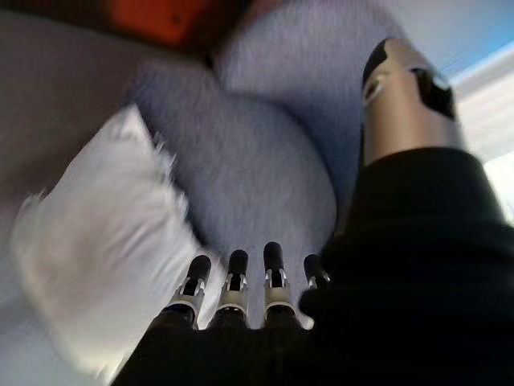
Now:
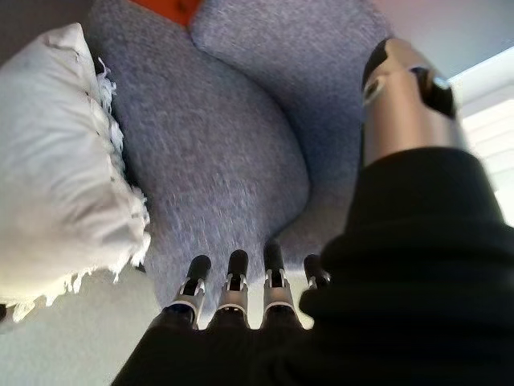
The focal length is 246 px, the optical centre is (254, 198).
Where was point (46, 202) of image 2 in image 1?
[150, 285]
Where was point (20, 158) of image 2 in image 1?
[118, 251]
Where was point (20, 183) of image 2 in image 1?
[123, 272]
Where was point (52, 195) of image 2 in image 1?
[155, 279]
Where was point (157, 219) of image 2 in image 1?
hidden
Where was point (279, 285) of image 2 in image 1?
on the gripper
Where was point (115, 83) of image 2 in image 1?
[172, 154]
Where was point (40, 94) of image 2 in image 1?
[120, 187]
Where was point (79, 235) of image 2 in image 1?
hidden
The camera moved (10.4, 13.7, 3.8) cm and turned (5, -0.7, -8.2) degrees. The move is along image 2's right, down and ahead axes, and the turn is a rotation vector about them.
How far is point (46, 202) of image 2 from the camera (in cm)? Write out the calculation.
In image 1: (150, 285)
Lens distortion: small
Corrected for the turn = (150, 285) rotated by (-5, 0.7, 8.2) degrees = (137, 293)
Disparity in x = 137 - 46 = 91 px
Pixels from centre = 137 - 254 = -117 px
Depth = (focal length * move right - pixels from centre * move ahead) / disparity = (246 * 10.4 - (-117) * 3.8) / 91 = (2558.4 - (-444.6)) / 91 = 3003 / 91 = 33.0 cm
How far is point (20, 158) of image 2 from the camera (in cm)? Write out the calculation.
In image 1: (118, 251)
Lens distortion: small
Corrected for the turn = (118, 251) rotated by (-5, 0.7, 8.2) degrees = (112, 253)
Disparity in y = 253 - 158 = 95 px
Pixels from centre = 253 - 198 = 55 px
Depth = (focal length * move down - pixels from centre * move ahead) / disparity = (246 * 13.7 - 55 * 3.8) / 95 = (3370.2 - 209) / 95 = 3161.2 / 95 = 33.3 cm
